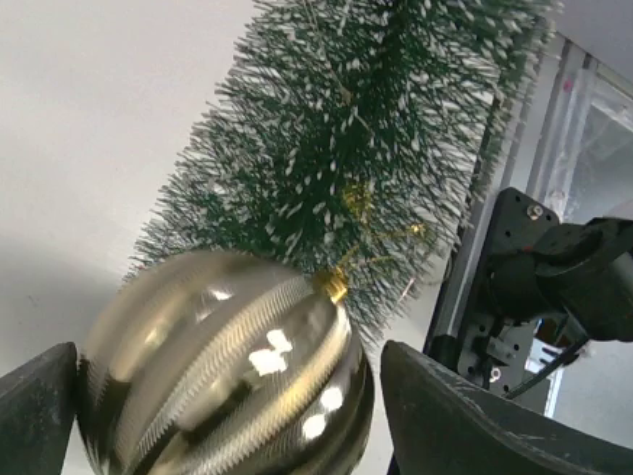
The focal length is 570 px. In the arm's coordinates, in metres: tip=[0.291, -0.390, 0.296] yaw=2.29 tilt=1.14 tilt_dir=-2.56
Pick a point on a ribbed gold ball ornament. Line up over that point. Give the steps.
Ribbed gold ball ornament: at (226, 407)
Spot straight below the gripper: (229, 355)
Gap right in the image ≈ -0.008 m
Gap up in the image ≈ -0.014 m
Image right, in the arm's axes = (cos(yaw), sin(yaw)) = (cos(2.29), sin(2.29)) = (-0.659, 0.752)
Image up, in the arm's axes = (-sin(yaw), cos(yaw)) = (-0.752, -0.659)
Move = gap right × image right + gap up × image up = -0.008 × (-0.659, 0.752) + (-0.014) × (-0.752, -0.659) = (0.016, 0.003) m
Goal = tip + move = (0.291, -0.390) + (0.016, 0.003) = (0.307, -0.387) m
Length of the move = √(0.016² + 0.003²) = 0.016 m
Lined up already (within 0.02 m)? 0.016 < 0.02, so yes
